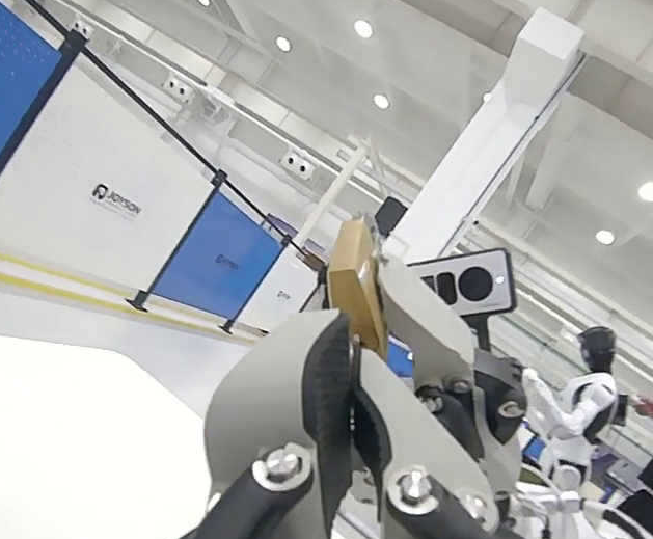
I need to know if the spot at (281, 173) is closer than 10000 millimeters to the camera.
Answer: Yes
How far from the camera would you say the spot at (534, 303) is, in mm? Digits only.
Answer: 7339
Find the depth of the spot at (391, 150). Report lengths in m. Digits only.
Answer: 7.690
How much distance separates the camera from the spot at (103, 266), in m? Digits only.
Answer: 3.177
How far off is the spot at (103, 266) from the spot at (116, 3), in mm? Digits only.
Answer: 6561
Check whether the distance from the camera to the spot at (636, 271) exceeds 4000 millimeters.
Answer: Yes
